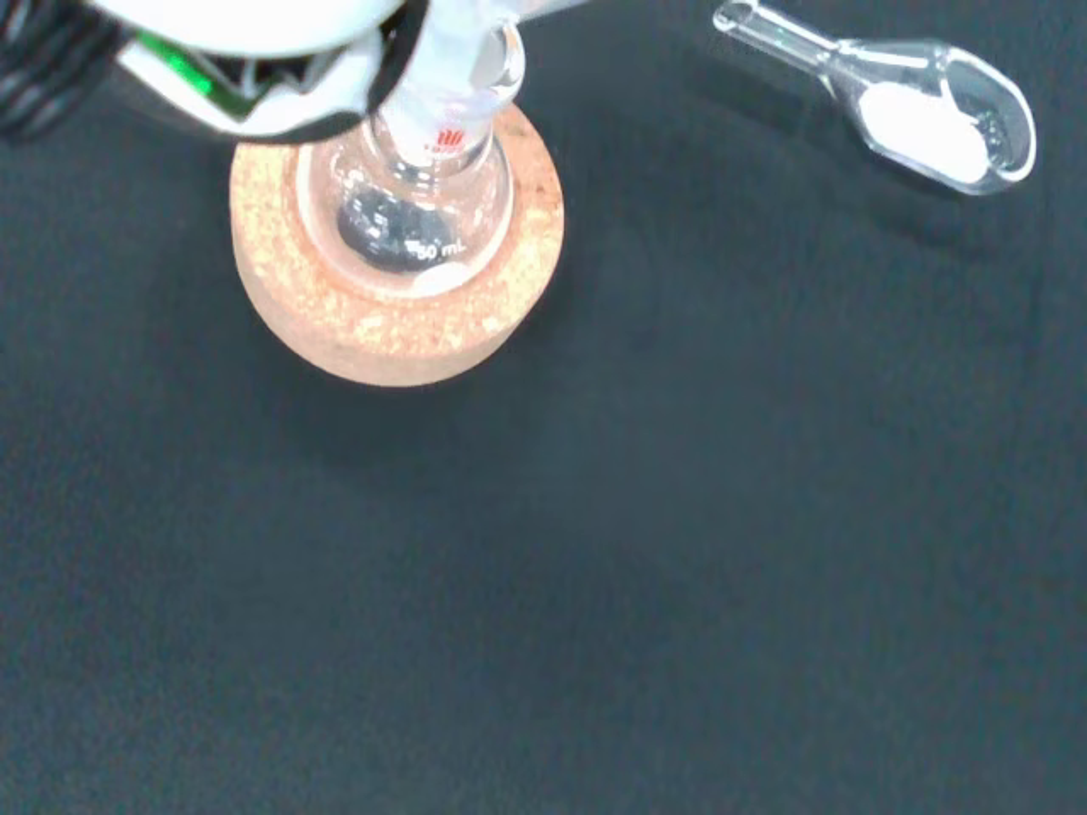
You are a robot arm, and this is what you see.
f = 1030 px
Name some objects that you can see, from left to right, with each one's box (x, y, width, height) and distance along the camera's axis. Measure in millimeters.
1. glass round-bottom flask: [296, 27, 227, 272]; 224 mm
2. glass weighing funnel: [713, 0, 325, 195]; 318 mm
3. white powder: [858, 82, 132, 101]; 317 mm

